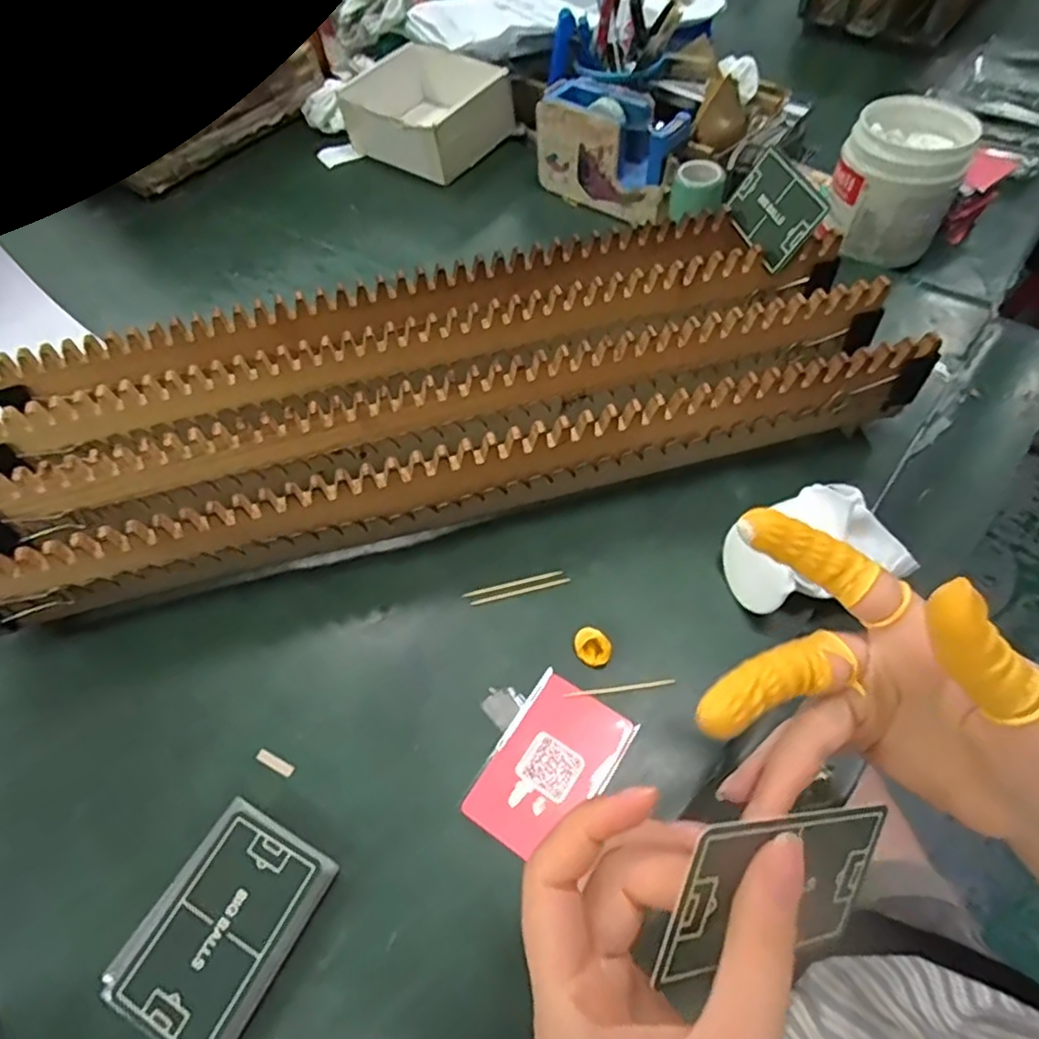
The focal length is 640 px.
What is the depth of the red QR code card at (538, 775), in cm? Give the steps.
Endpoints: (596, 697), (500, 842)
Real size ~ 9.0 cm
Size in the image = sqrt((596 - 500)**2 + (842 - 697)**2) = 174 px
Depth = focal length * real size / size in the image = 640 * 9.0 / 174 = 33.1 cm
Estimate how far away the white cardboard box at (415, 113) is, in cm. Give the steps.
Endpoints: (340, 111), (513, 111)
Real size ~ 18.2 cm
Size in the image = 513 - 340 = 173 px
Depth = focal length * real size / size in the image = 640 * 18.2 / 173 = 67.3 cm
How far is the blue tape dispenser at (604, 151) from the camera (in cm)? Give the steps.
Endpoints: (543, 93), (684, 147)
Real size ~ 13.5 cm
Size in the image = sqrt((684 - 543)**2 + (147 - 93)**2) = 151 px
Depth = focal length * real size / size in the image = 640 * 13.5 / 151 = 57.2 cm
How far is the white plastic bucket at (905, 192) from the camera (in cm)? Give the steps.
Endpoints: (930, 98), (859, 262)
Real size ~ 14.9 cm
Size in the image = sqrt((930 - 859)**2 + (262 - 98)**2) = 179 px
Depth = focal length * real size / size in the image = 640 * 14.9 / 179 = 53.3 cm
